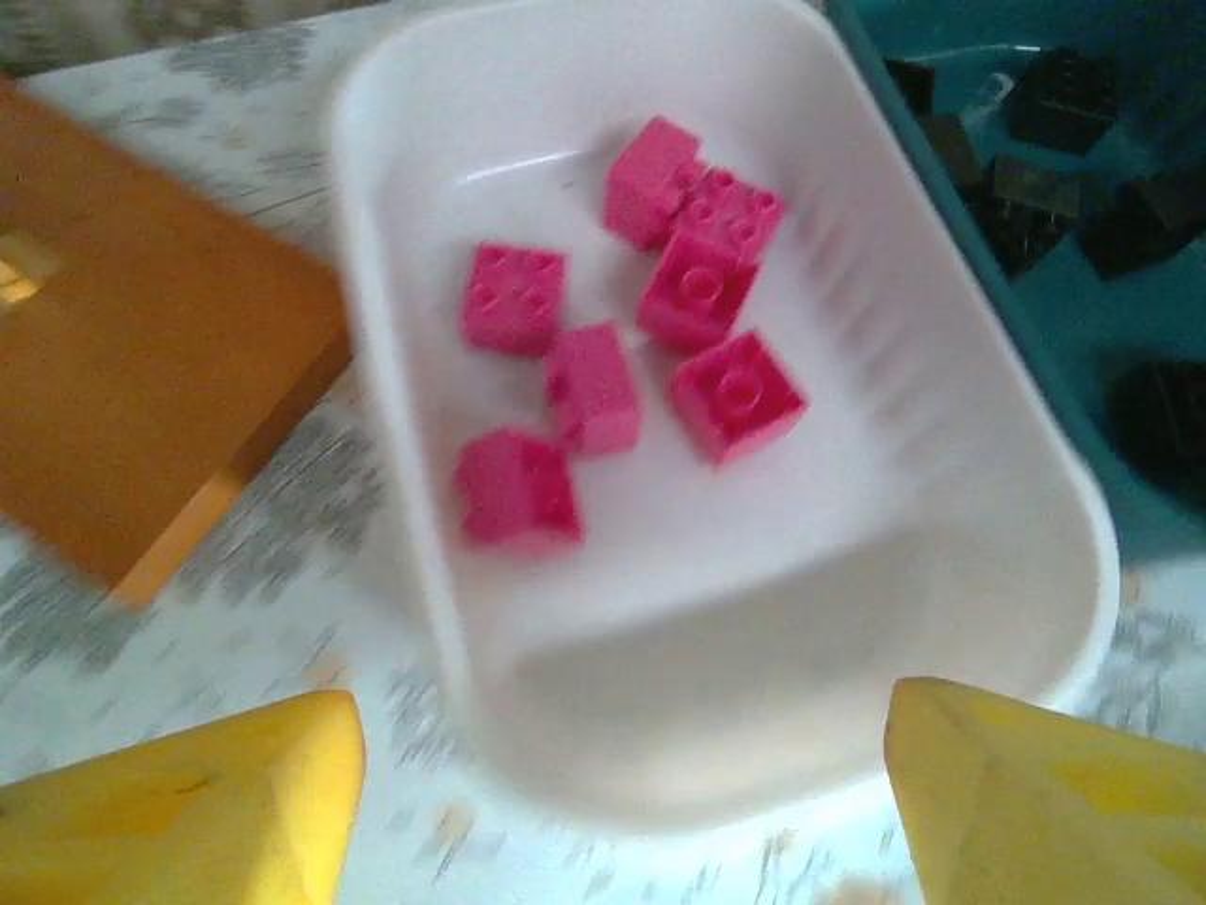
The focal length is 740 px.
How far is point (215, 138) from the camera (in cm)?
28.4
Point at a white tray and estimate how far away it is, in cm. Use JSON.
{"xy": [848, 568], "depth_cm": 23.2}
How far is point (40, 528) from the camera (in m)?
0.21
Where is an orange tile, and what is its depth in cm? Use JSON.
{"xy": [134, 361], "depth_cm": 22.9}
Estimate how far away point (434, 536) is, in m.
0.17
